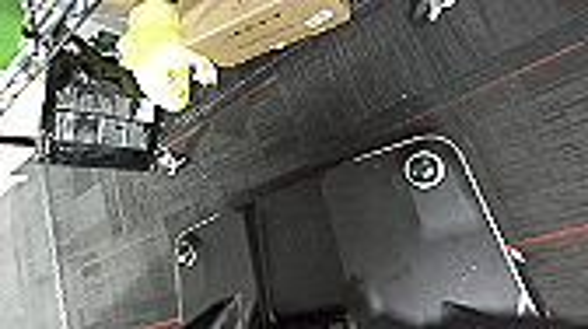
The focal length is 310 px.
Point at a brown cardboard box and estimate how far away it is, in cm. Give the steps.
Pixel: (264, 26)
Opposite edges: (180, 33), (320, 33)
Size in the image = 320 - 180 = 140 px
True size ~ 28.8 cm
Depth = focal length * true size / size in the image = 310 * 28.8 / 140 = 63.8 cm
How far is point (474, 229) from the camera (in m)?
0.421
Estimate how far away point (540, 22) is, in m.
0.618
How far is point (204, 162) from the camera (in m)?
1.049
